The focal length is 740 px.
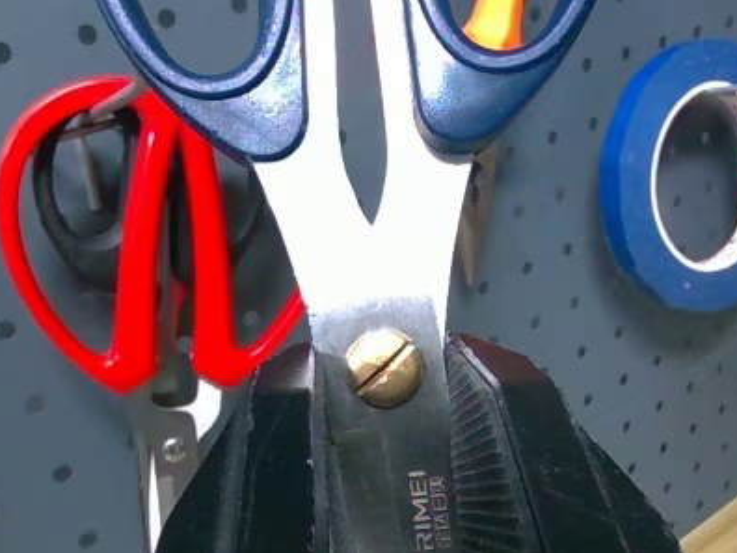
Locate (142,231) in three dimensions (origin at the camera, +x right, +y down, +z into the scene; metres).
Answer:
(-0.056, -0.011, 0.179)

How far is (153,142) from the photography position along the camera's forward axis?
17.7 centimetres

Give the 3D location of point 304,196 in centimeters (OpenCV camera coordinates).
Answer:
(-0.8, -1.0, 9.6)

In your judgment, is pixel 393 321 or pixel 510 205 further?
pixel 510 205

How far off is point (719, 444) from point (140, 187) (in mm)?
361

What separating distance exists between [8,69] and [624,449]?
319 millimetres

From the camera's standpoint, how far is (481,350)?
3.68 inches

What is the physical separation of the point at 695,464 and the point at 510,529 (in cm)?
37.9

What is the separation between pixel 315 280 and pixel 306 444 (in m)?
0.028

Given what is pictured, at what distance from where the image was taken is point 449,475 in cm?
10.1

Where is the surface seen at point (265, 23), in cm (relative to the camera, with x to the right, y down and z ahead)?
(-1.3, -3.3, 9.5)

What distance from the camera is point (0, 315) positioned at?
0.655 ft

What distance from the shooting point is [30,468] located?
213mm

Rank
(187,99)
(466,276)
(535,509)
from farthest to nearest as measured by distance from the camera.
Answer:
1. (466,276)
2. (187,99)
3. (535,509)

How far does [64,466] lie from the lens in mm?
218

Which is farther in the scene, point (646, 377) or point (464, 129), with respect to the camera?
point (646, 377)

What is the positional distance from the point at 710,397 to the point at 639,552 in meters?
0.374

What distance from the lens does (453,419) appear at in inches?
3.89

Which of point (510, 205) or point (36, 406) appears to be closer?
point (36, 406)

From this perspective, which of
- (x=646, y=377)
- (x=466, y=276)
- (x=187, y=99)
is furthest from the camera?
(x=646, y=377)

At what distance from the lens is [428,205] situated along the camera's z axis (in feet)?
0.324

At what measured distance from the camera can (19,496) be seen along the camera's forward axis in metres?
0.213
